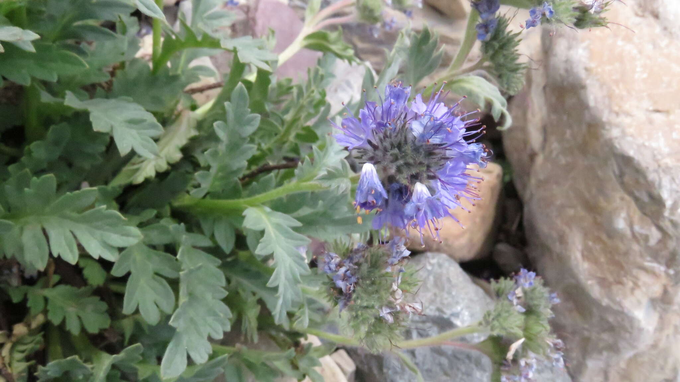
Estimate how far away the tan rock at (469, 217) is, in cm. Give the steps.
Edges: (468, 170), (468, 261)
Physical size ≈ 3.2 cm
Size in pixels = 261 - 170 = 91 px
Focal length ≈ 1160 px
Distance = focal length · physical size / size in pixels = 1160 · 3.2 / 91 = 40.8 cm
